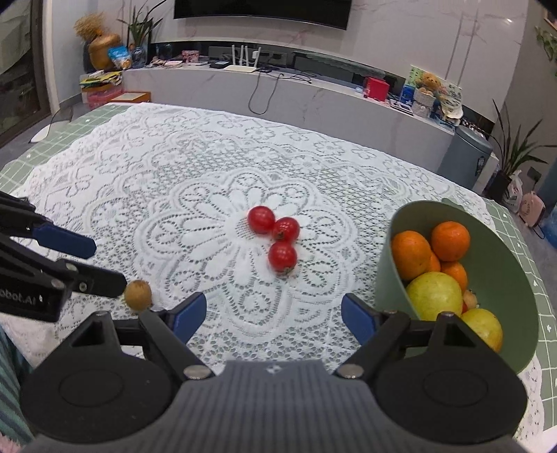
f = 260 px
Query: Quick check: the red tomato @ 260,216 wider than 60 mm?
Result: No
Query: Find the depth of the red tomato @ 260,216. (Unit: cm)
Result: It's 28.1 cm away.
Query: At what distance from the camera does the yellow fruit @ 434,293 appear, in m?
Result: It's about 0.188 m away.
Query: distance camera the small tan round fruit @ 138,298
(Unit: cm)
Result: I'd say 19.5 cm.
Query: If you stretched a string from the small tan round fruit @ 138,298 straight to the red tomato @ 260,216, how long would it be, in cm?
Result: About 15.1 cm apart.
